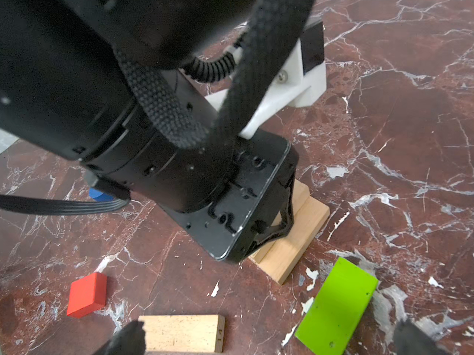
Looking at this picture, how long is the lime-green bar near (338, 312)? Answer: 60 mm
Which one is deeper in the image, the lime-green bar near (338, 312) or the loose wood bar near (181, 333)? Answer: the loose wood bar
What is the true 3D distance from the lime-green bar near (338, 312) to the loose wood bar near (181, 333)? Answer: 125 mm
